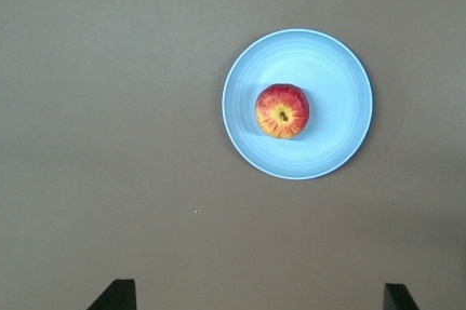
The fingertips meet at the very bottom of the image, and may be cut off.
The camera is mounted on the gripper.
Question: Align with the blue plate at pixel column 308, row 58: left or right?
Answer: right

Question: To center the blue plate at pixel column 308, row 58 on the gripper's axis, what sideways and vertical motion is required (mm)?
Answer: right: 39 mm, up: 148 mm

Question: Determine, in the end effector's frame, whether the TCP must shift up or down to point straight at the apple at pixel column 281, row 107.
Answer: up

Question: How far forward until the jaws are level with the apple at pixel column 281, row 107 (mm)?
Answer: 359 mm

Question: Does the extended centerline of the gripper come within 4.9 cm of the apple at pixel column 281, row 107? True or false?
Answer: false

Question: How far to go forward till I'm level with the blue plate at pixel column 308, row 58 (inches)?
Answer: 16.2 in

